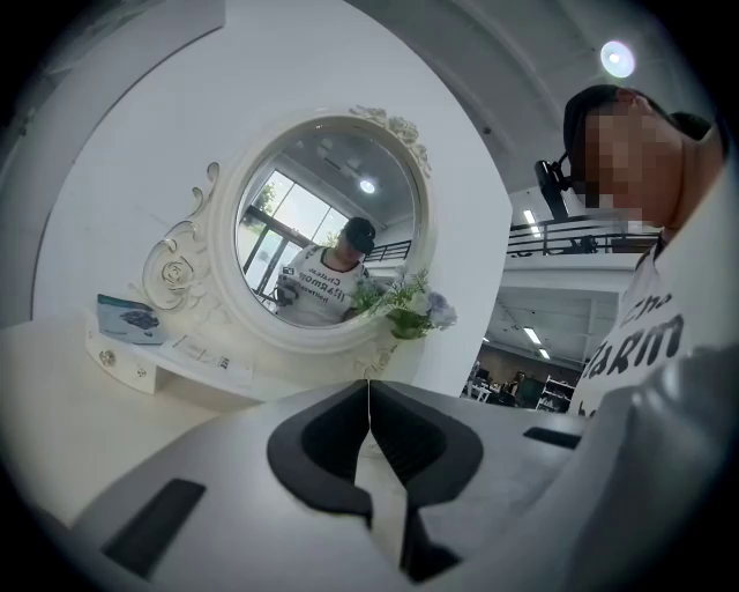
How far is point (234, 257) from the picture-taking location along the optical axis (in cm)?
29.4

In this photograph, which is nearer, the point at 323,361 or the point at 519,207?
the point at 323,361

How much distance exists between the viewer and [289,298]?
1.198 feet

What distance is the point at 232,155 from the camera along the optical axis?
0.788ft

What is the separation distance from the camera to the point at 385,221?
0.463m

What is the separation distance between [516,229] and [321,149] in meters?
3.834

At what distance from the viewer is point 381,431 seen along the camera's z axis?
9.0 cm

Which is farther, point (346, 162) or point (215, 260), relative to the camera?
point (346, 162)

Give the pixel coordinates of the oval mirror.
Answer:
(323, 220)

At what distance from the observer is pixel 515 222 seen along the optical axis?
3722mm

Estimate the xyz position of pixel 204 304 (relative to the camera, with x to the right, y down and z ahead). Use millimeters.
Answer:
(-316, 16, 268)

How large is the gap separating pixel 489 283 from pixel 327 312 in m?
0.735

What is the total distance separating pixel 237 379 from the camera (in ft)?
0.741

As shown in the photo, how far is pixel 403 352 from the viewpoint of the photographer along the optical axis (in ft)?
1.249

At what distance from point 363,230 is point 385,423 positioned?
427 mm

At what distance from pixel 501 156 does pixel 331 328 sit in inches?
193.73

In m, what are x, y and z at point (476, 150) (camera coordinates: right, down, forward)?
(0.544, -0.729, 0.636)

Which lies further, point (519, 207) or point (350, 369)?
point (519, 207)
